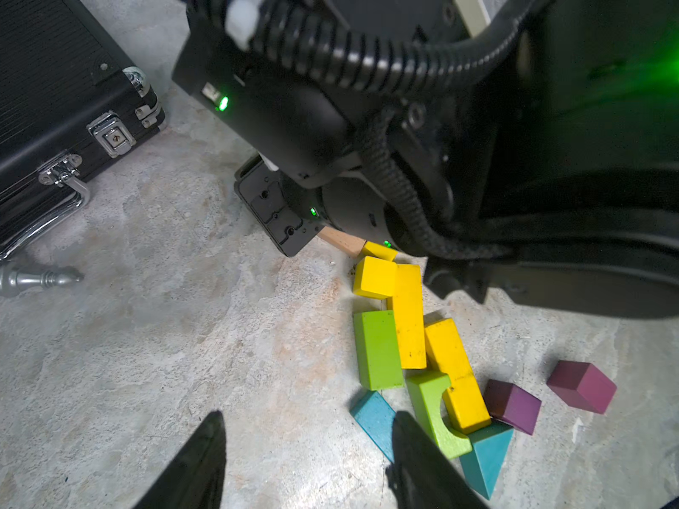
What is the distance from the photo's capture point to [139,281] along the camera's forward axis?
0.246m

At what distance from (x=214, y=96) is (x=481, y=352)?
1.007 ft

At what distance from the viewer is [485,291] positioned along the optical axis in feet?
0.297

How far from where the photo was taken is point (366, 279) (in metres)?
0.258

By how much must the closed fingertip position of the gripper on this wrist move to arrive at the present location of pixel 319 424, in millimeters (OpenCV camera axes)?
(-8, 89, 157)

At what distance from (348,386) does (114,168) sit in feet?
0.992

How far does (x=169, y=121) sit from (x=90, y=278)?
0.545 ft

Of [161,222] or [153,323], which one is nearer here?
[153,323]

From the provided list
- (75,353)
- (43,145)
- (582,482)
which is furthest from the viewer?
(582,482)

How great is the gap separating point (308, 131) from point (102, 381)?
27.2cm

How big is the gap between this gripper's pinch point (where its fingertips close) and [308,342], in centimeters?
17.4

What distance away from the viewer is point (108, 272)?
241 mm

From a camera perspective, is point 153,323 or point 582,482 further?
point 582,482

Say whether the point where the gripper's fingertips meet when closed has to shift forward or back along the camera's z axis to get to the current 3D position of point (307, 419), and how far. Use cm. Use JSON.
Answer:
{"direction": "forward", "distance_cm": 15.6}

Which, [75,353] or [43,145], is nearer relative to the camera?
[43,145]

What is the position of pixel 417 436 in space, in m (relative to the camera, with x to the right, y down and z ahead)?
(0.021, 0.048, 0.082)

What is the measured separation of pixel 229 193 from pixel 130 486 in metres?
0.251

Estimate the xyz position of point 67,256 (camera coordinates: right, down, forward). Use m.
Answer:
(-0.251, 0.002, 0.237)

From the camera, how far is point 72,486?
20.2 cm

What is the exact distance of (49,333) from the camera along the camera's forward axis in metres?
0.221

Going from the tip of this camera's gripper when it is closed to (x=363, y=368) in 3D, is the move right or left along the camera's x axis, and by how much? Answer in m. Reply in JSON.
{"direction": "right", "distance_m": 0.030}

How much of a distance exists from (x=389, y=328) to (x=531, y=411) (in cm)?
13.7

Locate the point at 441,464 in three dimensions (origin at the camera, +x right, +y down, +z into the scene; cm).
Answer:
(2.5, 4.9, 7.3)

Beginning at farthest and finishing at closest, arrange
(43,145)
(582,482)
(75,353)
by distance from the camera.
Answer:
1. (582,482)
2. (75,353)
3. (43,145)

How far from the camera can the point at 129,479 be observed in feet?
0.692

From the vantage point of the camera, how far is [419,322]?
27.5 centimetres

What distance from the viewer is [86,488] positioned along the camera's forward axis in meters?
0.204
